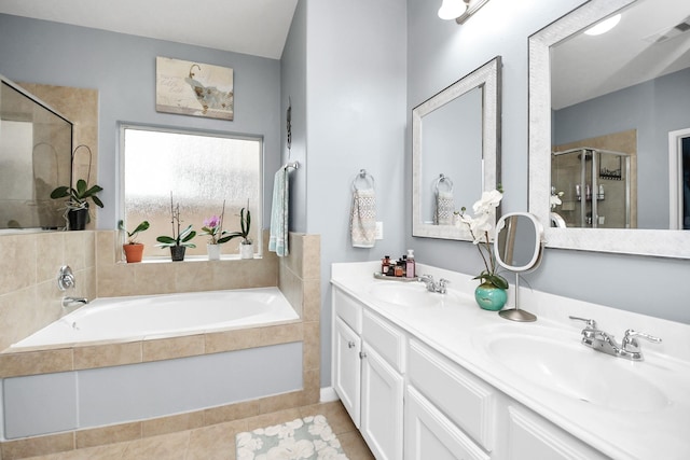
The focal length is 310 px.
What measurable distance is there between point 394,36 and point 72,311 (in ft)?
9.72

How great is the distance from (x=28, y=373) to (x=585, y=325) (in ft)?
8.14

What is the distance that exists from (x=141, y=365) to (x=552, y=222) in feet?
7.00

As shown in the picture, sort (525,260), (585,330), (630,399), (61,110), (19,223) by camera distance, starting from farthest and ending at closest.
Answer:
(61,110)
(19,223)
(525,260)
(585,330)
(630,399)

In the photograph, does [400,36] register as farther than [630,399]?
Yes

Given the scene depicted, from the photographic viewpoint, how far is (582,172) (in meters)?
1.07

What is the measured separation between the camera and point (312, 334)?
1.99 meters

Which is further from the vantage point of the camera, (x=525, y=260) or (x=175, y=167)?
(x=175, y=167)

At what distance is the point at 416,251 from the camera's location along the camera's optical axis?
2061 millimetres

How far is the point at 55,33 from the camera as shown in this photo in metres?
2.40

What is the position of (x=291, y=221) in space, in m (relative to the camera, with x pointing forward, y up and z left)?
(2.43, 0.07, 0.42)

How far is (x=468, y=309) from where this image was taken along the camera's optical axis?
1306mm

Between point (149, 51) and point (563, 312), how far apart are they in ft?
11.1

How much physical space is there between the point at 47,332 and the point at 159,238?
100 cm

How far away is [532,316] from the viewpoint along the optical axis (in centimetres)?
116

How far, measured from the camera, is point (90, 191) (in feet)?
7.72

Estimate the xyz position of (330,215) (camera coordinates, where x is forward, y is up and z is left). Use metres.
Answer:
(2.00, 0.09, 0.09)

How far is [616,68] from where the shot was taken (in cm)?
99

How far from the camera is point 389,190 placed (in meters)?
2.14

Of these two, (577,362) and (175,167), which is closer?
(577,362)

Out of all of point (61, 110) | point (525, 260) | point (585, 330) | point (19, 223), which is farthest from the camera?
point (61, 110)

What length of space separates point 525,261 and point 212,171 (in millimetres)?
2707

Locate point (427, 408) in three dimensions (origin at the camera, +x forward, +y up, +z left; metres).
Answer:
(1.00, -0.58, -0.27)
